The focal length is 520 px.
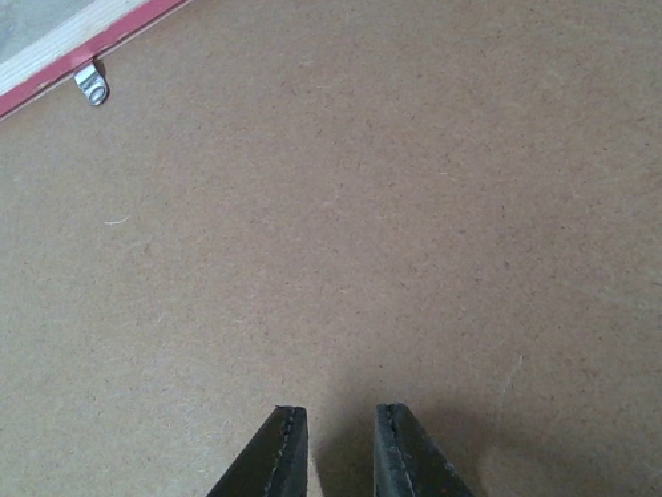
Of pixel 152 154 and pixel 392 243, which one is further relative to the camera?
pixel 152 154

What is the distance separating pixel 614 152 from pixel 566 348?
4.0 cm

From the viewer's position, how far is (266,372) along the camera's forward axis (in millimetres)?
112

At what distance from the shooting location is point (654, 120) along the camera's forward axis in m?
0.099

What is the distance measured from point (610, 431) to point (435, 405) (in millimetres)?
30

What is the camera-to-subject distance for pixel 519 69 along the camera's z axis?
0.111 metres

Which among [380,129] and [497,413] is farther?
[380,129]

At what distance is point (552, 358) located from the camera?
94 millimetres

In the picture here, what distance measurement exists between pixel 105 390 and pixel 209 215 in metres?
0.050

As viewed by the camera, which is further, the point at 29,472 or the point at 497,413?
the point at 29,472

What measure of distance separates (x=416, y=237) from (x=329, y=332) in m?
0.027

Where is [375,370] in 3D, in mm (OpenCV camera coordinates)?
(9, 24, 104)

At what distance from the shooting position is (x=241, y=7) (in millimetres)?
148

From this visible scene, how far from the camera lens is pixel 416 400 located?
3.92 inches

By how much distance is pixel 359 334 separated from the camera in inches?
4.25

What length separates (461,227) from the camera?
106 mm

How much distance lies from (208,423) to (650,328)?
9.0 centimetres

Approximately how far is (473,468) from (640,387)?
0.104ft

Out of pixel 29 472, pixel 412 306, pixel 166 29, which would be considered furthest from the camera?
pixel 166 29

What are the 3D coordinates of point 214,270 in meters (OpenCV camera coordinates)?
(-0.028, 0.005, 0.126)

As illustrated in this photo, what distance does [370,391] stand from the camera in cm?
10.3

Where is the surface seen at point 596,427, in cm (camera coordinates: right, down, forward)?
(4.6, 3.1, 8.8)

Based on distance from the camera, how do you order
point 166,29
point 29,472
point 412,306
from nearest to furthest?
point 412,306, point 29,472, point 166,29
